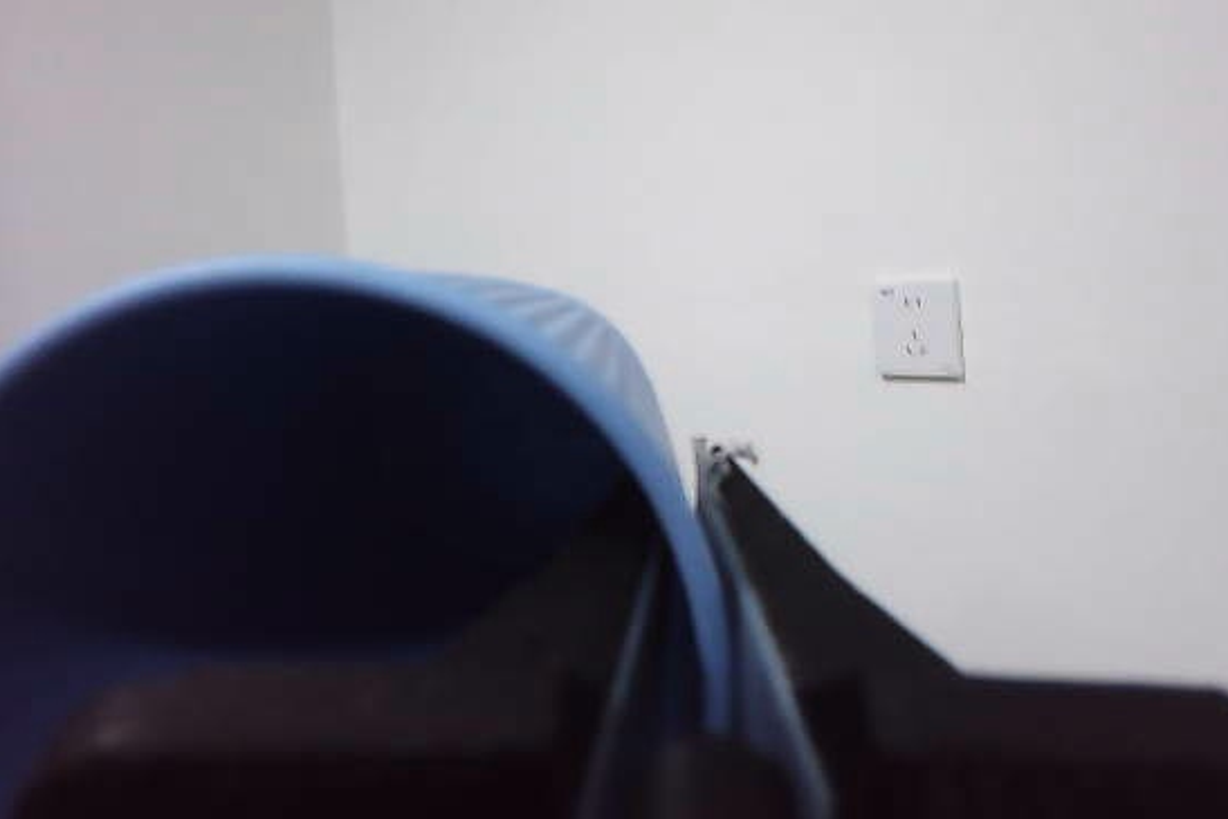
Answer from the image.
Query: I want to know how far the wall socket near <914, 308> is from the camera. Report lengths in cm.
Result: Approximately 92.3 cm.
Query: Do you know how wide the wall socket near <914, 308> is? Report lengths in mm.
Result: 80 mm wide.
